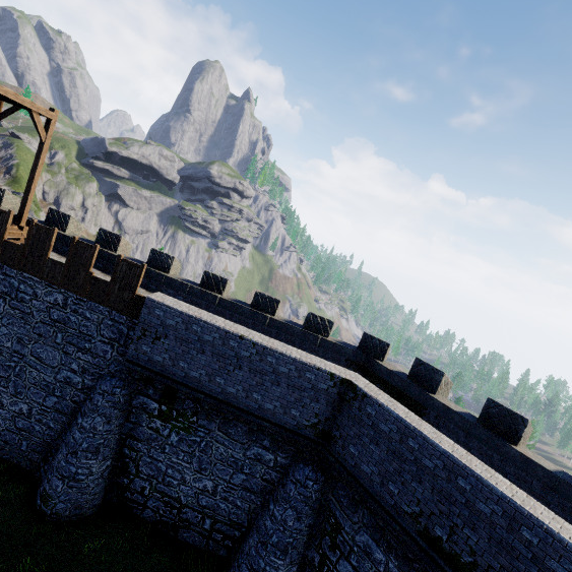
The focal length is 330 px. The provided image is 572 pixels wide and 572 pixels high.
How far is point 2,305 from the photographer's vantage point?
526 inches

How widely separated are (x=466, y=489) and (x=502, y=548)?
123 centimetres

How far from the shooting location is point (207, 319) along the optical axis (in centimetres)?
1220

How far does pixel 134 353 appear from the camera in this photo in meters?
12.5

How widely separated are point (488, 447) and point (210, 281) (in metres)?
13.3

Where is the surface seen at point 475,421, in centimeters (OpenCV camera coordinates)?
(712, 504, 1259)

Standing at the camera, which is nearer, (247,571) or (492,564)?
(492,564)

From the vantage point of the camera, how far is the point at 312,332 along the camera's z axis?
53.1ft

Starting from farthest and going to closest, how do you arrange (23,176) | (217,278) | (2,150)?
(2,150) → (23,176) → (217,278)

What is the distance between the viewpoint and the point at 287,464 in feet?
42.4

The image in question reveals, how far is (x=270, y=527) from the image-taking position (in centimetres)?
1199

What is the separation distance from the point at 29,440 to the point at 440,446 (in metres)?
15.9

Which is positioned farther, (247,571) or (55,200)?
(55,200)

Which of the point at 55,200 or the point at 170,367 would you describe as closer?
the point at 170,367

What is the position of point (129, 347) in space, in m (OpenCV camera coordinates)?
(-6.03, 2.36, 12.54)

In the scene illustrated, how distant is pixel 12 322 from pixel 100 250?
4840 mm

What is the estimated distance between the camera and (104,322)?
1304 cm

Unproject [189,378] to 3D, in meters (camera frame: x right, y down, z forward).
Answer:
(-3.66, 3.47, 12.42)

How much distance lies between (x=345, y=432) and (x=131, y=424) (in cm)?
856

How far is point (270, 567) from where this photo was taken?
458 inches

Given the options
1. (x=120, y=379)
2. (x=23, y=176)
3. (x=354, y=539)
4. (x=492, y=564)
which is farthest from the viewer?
(x=23, y=176)

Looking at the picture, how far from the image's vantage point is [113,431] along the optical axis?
12885mm

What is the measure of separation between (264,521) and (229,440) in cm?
302
